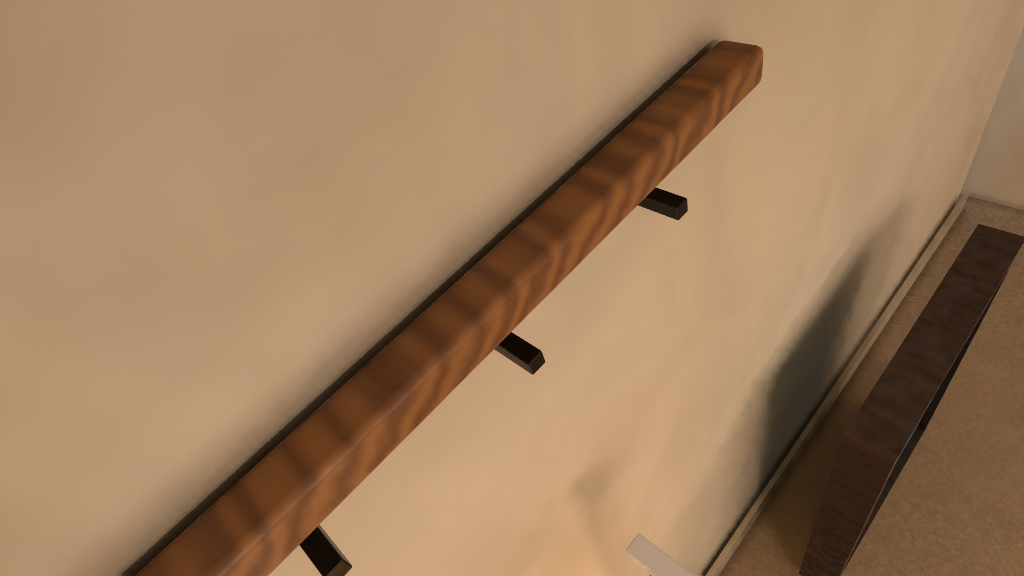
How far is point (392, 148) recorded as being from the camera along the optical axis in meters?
0.464

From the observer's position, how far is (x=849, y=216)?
154.9cm

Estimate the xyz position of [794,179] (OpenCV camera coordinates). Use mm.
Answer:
(543, -209, 1140)

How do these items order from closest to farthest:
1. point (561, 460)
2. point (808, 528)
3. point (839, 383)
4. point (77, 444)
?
point (77, 444) < point (561, 460) < point (808, 528) < point (839, 383)

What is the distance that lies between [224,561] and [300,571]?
0.180 metres

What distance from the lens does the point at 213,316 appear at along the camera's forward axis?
0.414 metres

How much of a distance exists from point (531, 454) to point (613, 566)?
645 mm

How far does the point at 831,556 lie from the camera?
175.3 centimetres

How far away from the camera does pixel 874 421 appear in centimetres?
130.6

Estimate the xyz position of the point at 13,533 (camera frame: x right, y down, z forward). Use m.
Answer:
(-0.317, 0.156, 0.377)

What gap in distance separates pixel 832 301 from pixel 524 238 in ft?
5.181

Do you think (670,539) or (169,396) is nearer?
(169,396)

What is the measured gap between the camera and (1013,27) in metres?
2.126

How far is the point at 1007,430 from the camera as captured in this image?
7.228ft

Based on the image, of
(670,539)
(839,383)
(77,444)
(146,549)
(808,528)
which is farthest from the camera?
(839,383)

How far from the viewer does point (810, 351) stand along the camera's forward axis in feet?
6.162

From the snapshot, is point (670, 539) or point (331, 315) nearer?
point (331, 315)

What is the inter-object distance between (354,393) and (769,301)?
3.648 ft

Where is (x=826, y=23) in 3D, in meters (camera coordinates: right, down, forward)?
(0.506, -0.426, 0.954)

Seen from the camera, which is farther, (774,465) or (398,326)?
(774,465)

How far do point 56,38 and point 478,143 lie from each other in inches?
11.92

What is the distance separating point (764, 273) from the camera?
4.066 ft

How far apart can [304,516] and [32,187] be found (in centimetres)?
28.6
